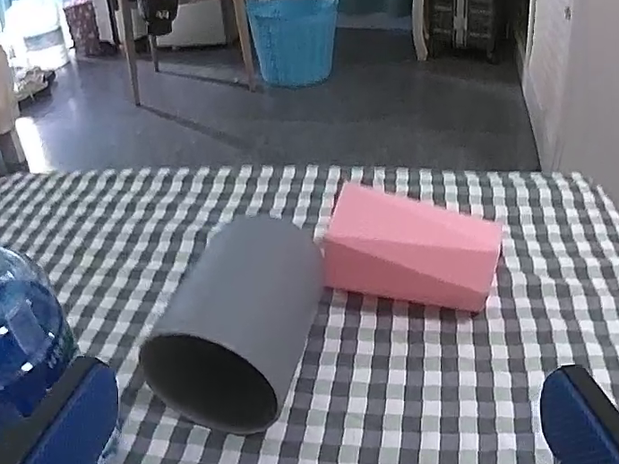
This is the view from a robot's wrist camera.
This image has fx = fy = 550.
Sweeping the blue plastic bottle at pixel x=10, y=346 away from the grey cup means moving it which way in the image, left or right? Left
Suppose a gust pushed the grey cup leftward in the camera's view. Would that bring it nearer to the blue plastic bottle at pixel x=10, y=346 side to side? Yes
